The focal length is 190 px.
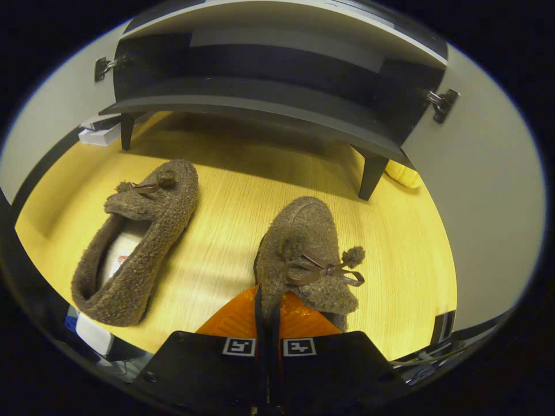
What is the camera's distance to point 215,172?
0.886ft

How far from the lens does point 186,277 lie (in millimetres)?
166

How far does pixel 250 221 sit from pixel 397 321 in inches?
10.54

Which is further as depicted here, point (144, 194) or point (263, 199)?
point (263, 199)

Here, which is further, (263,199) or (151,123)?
(151,123)

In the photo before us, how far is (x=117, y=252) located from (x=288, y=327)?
188 millimetres

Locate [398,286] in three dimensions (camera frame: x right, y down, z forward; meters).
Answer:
(0.180, 0.129, 0.205)

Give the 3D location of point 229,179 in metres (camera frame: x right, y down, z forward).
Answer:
(-0.072, -0.049, 0.266)

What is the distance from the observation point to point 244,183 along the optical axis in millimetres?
267

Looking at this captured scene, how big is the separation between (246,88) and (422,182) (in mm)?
439

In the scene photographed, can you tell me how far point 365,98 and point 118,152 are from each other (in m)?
0.583

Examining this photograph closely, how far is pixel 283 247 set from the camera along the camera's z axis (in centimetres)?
12.7

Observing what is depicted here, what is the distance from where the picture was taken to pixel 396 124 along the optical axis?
0.716 ft

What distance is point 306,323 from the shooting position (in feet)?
0.276

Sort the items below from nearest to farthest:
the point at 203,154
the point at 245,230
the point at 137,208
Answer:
1. the point at 137,208
2. the point at 245,230
3. the point at 203,154

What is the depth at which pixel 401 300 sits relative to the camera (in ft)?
0.625

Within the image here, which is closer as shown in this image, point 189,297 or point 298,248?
point 298,248

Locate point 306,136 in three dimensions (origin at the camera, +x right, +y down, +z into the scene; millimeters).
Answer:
(72, -194, 406)

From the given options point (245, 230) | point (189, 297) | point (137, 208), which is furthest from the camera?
point (245, 230)

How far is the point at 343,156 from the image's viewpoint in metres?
0.383

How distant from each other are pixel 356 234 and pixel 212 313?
0.221 m

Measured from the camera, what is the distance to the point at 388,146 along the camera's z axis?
201mm

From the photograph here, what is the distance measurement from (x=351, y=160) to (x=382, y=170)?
5.55 inches
